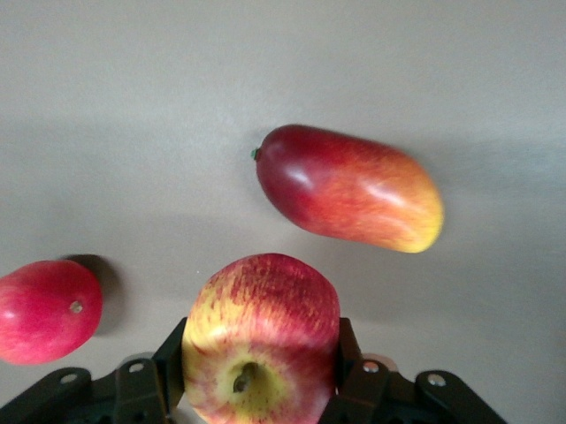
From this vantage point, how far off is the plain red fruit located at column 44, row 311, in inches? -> 9.2in, roughly.
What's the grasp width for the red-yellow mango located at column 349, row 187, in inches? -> Around 2.4in, I'd say.
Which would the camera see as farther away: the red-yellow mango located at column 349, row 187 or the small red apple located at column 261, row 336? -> The red-yellow mango is the farther one.
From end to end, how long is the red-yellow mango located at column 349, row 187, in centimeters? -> About 11.7cm, I think.
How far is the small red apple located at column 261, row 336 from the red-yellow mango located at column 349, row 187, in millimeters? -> Looks like 104mm.
